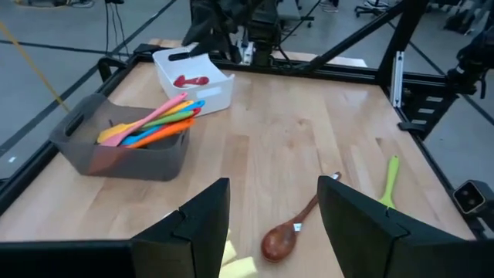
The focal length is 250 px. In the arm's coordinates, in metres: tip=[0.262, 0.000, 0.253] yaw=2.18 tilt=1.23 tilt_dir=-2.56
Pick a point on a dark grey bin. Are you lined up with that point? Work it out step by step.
Dark grey bin: pixel (116, 158)
Going straight down, the gripper lands: below the image
Offset right in the image ≈ -0.199 m
Offset up in the image ≈ 0.205 m
Image right, in the arm's axes = (cos(yaw), sin(yaw)) = (cos(2.18), sin(2.18)) = (-0.572, 0.820)
Image up, in the arm's axes = (-sin(yaw), cos(yaw)) = (-0.820, -0.572)
Move = offset right * image right + offset up * image up = -0.199 * (-0.572, 0.820) + 0.205 * (-0.820, -0.572) = (-0.054, -0.280) m
New position = tip + move = (0.262, 0.000) + (-0.054, -0.280) = (0.208, -0.280) m
Distance to move = sqrt((-0.054)^2 + (-0.280)^2) = 0.285 m
Lined up (within 0.02 m)? 0.285 >= 0.02, so no
